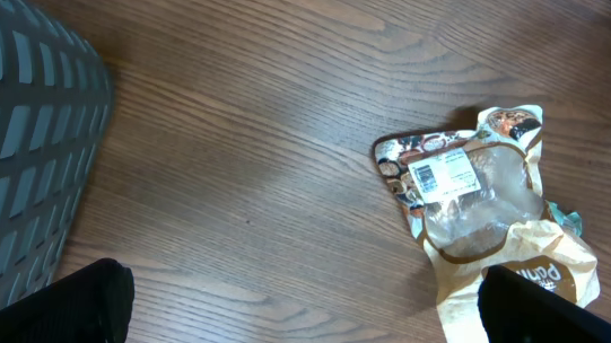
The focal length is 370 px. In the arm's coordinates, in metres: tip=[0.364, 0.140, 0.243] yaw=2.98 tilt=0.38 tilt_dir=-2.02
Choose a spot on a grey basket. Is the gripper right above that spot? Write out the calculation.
Grey basket: at (26, 89)
Going straight down, the gripper lands at: (272, 162)
Offset right in the image ≈ -0.114 m
Offset up in the image ≈ 0.054 m
Image right, in the arm's axes = (cos(yaw), sin(yaw)) = (cos(2.98), sin(2.98)) = (-0.987, 0.161)
Image up, in the arm's axes = (-sin(yaw), cos(yaw)) = (-0.161, -0.987)
Move = offset right * image right + offset up * image up = -0.114 * (-0.987, 0.161) + 0.054 * (-0.161, -0.987) = (0.104, -0.072) m
Goal = tip + move = (0.364, 0.140) + (0.104, -0.072) = (0.468, 0.068) m
Distance to move = sqrt(0.104^2 + (-0.072)^2) = 0.126 m
Lined up (within 0.02 m)? 0.126 >= 0.02, so no
